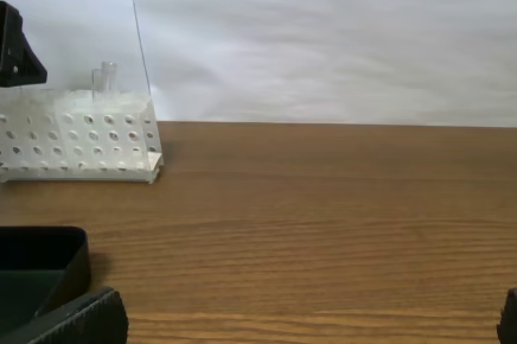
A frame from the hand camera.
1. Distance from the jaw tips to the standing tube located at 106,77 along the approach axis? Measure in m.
0.360
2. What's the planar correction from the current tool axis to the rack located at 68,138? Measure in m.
left: 0.278, down: 0.077
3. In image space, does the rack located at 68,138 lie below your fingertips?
no
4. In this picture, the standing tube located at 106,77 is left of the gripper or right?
left
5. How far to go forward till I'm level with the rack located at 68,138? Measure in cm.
33.0
